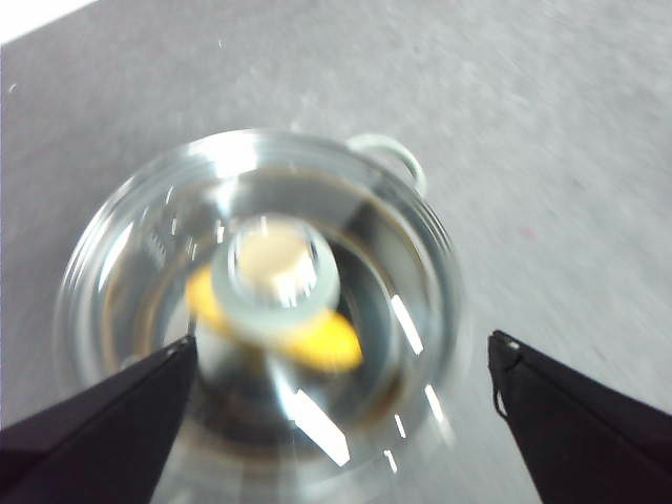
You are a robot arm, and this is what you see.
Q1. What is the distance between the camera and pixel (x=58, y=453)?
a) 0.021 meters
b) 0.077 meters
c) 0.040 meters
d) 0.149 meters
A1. b)

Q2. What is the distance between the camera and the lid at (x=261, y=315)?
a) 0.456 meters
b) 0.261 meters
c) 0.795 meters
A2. b)

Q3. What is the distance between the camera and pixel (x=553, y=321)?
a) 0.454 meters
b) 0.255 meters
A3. a)

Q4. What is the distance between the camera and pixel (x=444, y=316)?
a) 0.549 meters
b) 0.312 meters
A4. b)

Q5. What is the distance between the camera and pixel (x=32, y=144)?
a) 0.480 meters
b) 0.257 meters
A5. a)

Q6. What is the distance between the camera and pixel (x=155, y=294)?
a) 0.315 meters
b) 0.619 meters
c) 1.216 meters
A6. a)

